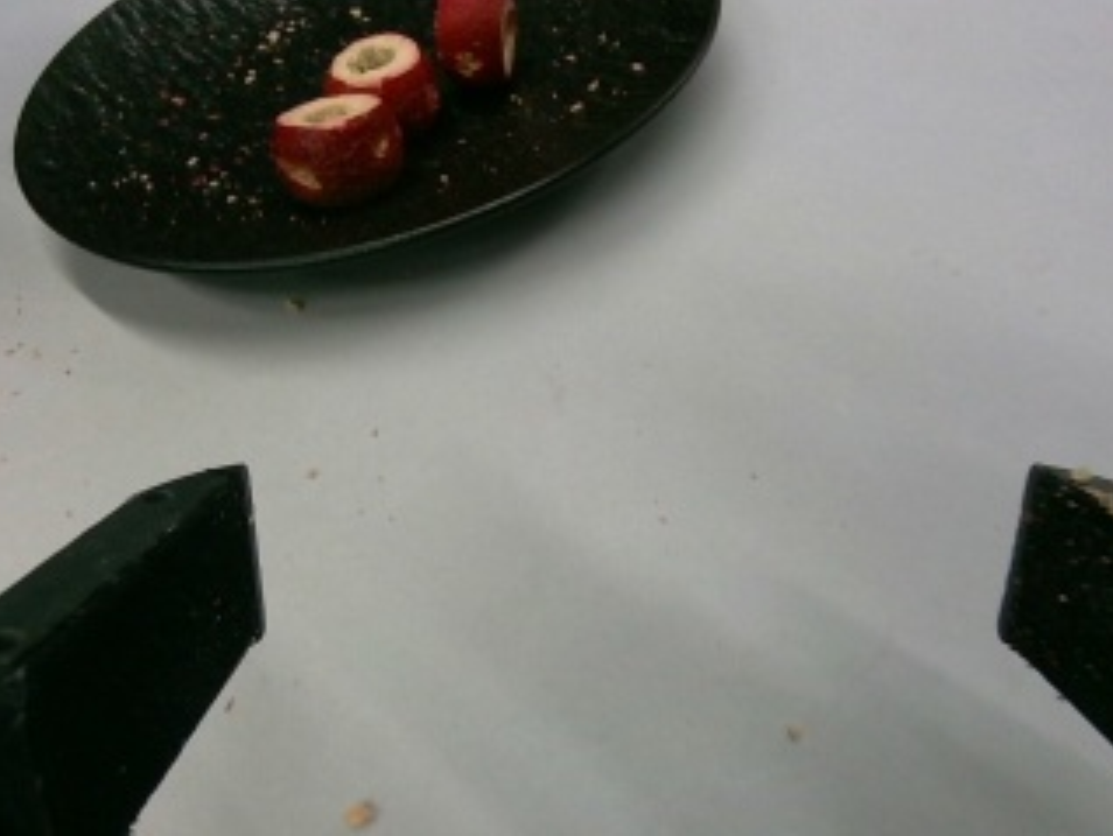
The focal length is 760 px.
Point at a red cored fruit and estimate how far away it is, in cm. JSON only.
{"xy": [334, 138], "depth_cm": 17.6}
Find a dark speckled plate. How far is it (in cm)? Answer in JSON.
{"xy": [159, 96], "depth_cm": 23.6}
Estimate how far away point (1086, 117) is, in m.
0.187
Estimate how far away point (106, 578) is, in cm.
6.5
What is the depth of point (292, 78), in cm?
23.8
